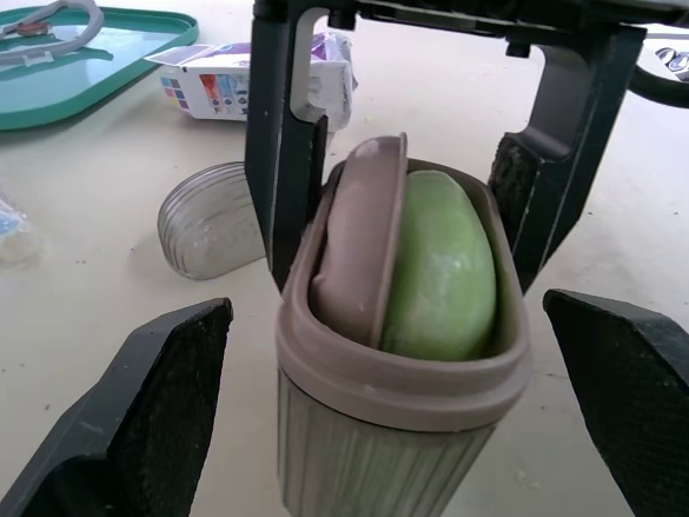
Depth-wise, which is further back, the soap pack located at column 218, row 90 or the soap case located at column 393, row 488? The soap pack.
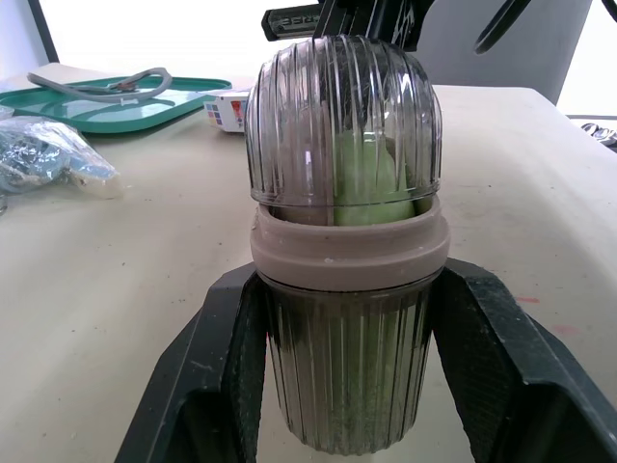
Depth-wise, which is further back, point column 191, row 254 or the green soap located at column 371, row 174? Point column 191, row 254.
